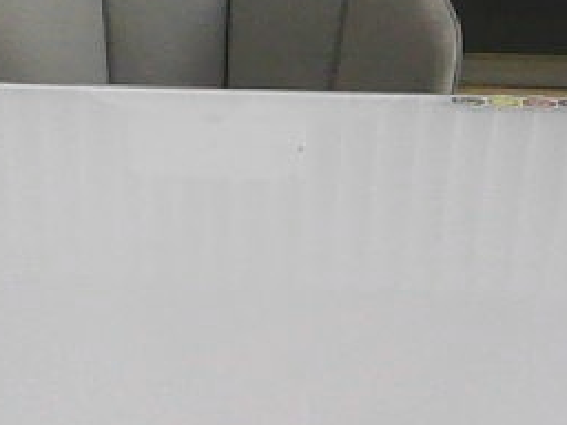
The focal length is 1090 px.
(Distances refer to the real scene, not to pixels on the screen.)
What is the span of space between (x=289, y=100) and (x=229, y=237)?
25.4 centimetres

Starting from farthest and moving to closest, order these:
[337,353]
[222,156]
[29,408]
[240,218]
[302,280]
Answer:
[222,156]
[240,218]
[302,280]
[337,353]
[29,408]

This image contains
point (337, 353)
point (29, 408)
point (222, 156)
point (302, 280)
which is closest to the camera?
point (29, 408)

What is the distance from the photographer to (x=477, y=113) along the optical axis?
33.06 inches

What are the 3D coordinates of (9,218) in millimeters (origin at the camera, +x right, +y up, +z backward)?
(-161, -3, -636)

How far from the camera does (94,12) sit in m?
1.129

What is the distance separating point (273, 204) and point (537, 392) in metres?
0.231

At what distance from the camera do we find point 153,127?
2.594 ft

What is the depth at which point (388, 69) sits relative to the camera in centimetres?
106.8

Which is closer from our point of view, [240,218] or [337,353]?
[337,353]

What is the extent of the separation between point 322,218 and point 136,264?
0.126 metres

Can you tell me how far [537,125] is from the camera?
818mm

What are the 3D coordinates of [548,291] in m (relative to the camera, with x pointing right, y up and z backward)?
(0.139, -0.041, -0.579)

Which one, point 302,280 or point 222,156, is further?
point 222,156

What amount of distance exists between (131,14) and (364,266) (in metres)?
0.630

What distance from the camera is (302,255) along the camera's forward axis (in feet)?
1.987

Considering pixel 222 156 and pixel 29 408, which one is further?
pixel 222 156

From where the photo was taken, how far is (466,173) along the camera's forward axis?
2.383ft

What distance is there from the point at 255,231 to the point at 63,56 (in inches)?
21.51

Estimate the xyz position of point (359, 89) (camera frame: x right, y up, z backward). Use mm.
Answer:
(76, 123, -1097)

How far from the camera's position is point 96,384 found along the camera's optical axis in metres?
0.478

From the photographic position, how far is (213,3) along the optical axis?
1161mm

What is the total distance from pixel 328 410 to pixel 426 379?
5.3 cm
